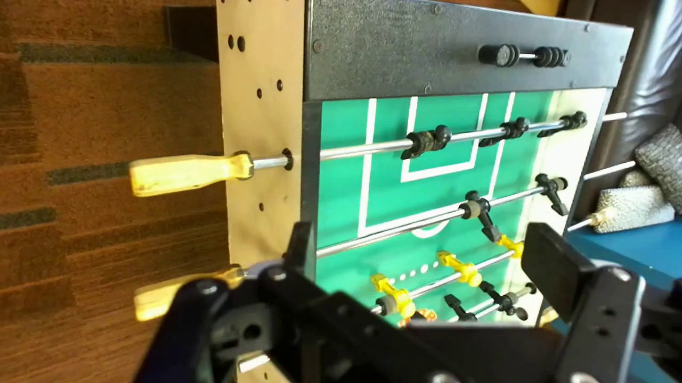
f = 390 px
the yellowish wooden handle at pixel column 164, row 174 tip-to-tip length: 4.9 inches.
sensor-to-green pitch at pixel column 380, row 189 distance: 28.4 inches.
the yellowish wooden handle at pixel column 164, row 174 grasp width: 1.5 inches.
